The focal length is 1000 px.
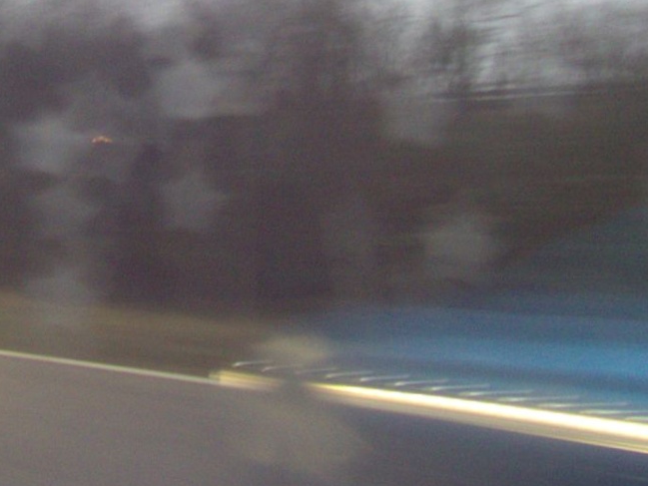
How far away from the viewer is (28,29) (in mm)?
15705

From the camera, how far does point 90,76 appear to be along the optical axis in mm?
15109

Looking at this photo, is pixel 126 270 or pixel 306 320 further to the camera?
pixel 126 270

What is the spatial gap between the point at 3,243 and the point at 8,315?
4.59 metres

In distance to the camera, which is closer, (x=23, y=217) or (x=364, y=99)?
(x=364, y=99)

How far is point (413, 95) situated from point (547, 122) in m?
1.79

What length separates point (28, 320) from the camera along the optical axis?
1050 cm

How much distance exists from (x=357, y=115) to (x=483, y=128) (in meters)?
1.56

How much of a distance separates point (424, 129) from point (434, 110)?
393 millimetres

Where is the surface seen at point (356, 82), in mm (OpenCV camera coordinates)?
(380, -1963, 12695)

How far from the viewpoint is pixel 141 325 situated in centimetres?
1114

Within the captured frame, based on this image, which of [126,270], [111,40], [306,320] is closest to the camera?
[306,320]

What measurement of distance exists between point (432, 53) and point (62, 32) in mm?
6251

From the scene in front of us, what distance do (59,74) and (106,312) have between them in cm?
535

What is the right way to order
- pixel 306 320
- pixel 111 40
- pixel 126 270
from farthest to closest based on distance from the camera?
pixel 111 40 > pixel 126 270 > pixel 306 320

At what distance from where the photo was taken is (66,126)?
1562cm

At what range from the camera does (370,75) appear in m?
12.8

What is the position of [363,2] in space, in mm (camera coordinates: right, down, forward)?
(592, -3732, 16131)

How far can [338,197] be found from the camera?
13.3 meters

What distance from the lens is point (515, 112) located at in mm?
13341

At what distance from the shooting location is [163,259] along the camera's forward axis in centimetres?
1400

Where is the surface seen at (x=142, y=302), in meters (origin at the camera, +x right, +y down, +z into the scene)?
(-2.61, 0.85, 14.17)
